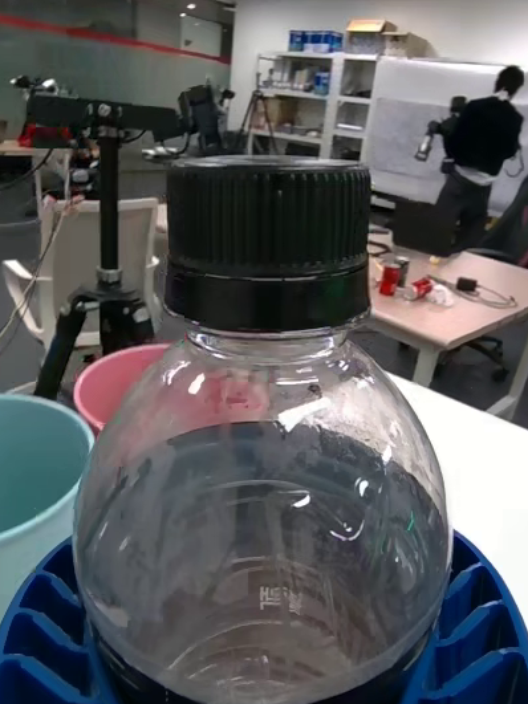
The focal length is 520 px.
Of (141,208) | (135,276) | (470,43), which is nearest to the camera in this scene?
(141,208)

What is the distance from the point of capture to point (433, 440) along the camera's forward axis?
82.2cm

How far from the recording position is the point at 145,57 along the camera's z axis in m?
6.854

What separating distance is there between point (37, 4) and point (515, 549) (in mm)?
7508

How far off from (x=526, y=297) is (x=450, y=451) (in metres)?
1.291

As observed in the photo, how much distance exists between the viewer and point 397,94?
230.99 inches

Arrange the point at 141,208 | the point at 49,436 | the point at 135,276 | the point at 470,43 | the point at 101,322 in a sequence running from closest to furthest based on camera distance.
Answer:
1. the point at 49,436
2. the point at 101,322
3. the point at 141,208
4. the point at 135,276
5. the point at 470,43

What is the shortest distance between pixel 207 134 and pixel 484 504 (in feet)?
2.278

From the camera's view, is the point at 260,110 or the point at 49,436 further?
the point at 260,110

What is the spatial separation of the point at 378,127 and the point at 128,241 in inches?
202.08

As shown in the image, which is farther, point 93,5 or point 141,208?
point 93,5

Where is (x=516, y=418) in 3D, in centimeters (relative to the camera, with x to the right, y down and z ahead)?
(126.7, 33.2, 259.6)

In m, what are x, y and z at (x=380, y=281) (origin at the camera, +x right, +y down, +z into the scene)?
(0.407, -0.247, 1.819)

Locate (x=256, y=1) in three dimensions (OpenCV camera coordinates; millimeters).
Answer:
(-105, -5043, 7328)

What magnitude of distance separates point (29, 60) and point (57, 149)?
2.533m

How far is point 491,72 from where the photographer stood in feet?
16.815

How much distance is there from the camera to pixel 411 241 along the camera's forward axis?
90.68 inches

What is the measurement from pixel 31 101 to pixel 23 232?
443.5cm

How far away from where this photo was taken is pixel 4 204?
5.475 meters

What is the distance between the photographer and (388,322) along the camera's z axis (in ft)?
5.092

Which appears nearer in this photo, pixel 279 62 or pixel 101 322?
pixel 101 322

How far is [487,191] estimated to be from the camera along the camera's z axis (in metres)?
4.237

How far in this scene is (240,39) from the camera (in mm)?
7591
